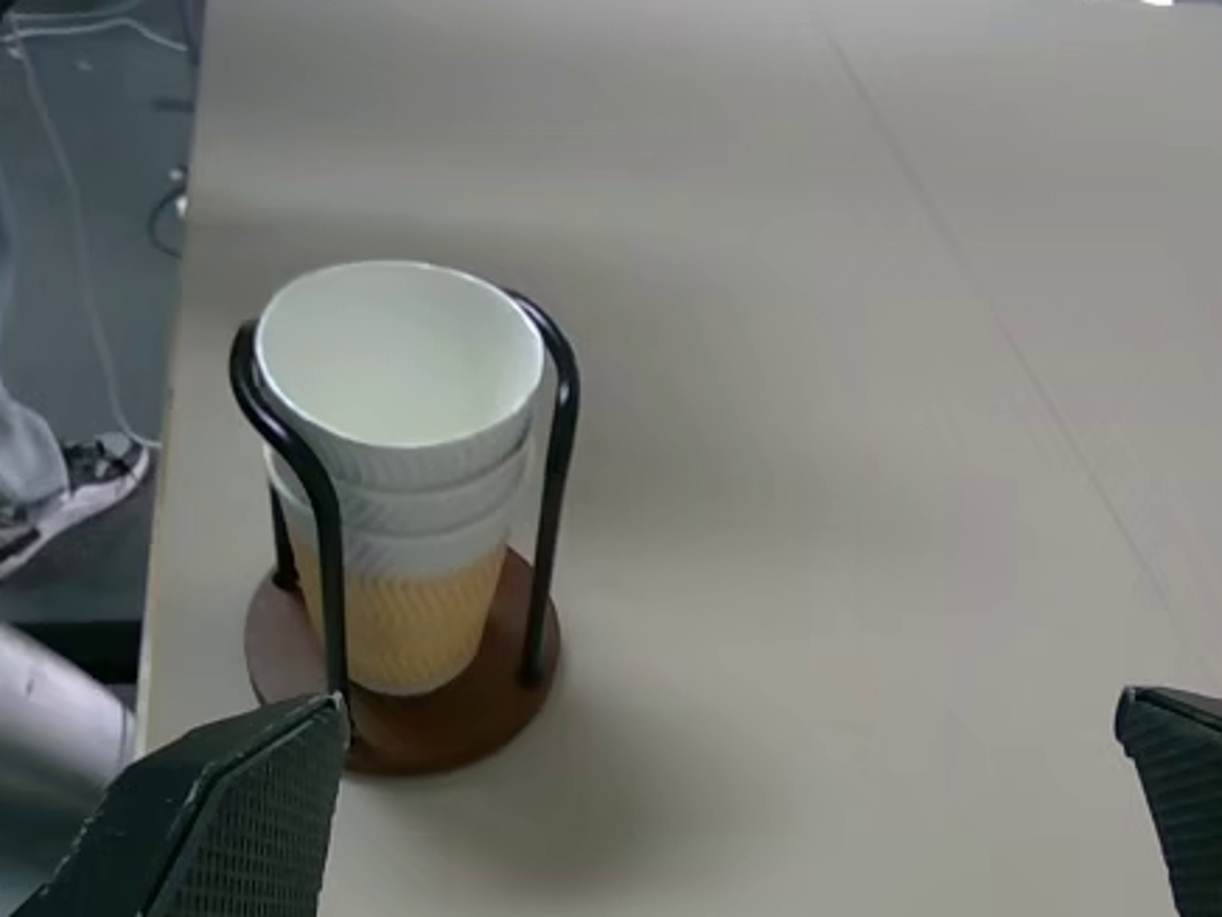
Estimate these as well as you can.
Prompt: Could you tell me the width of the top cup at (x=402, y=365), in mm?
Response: About 67 mm

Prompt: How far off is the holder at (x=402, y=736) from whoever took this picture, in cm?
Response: About 34.6 cm

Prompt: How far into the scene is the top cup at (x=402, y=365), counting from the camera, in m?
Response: About 0.288 m

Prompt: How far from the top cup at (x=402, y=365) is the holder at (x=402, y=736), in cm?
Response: About 11.8 cm

